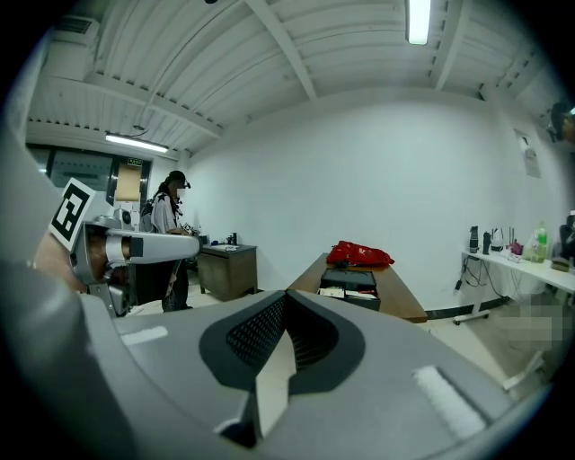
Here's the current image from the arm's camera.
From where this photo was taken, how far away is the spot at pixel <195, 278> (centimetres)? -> Roughly 233.0 centimetres from the viewpoint.
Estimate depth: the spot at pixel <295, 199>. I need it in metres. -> The camera is 1.566 metres from the spot at pixel <295, 199>.
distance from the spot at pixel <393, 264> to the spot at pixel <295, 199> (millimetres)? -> Roughly 1265 millimetres in a straight line.
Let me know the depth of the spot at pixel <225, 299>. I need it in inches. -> Estimated at 60.9 inches.
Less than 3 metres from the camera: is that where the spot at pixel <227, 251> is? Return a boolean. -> True
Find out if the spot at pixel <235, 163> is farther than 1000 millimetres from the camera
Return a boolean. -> True
